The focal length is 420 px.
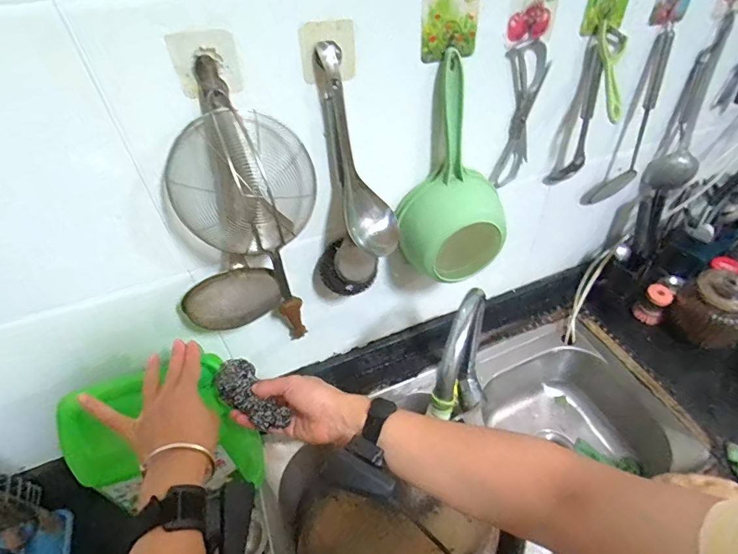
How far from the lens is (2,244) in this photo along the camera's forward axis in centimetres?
48.9

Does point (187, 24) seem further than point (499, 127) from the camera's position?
No

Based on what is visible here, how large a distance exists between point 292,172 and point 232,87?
11.7cm

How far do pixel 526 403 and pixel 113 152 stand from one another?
35.26 inches

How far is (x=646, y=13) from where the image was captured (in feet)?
1.88

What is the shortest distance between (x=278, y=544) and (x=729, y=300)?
0.91m

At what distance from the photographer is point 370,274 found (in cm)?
62.8

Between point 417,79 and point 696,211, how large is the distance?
812 mm

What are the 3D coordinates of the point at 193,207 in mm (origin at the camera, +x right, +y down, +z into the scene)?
(-185, -74, 470)

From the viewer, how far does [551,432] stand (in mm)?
880

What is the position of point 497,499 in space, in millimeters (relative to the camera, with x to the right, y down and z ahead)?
(114, 196, 360)

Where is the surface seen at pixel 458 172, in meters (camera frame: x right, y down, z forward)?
(0.127, -0.146, 0.577)

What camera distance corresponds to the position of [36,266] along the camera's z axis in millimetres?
508

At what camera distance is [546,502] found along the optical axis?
1.105 ft

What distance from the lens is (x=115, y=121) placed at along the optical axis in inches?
16.95

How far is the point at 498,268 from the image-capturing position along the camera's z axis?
3.429 feet

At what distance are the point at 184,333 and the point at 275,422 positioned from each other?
8.46 inches

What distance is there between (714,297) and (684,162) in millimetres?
272

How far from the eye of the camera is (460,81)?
506 millimetres

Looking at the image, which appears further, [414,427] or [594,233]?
[594,233]

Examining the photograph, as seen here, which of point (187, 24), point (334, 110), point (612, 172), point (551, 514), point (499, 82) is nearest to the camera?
point (551, 514)

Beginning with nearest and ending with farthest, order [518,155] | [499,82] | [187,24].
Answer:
[187,24] < [499,82] < [518,155]

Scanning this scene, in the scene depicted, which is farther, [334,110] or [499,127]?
[499,127]
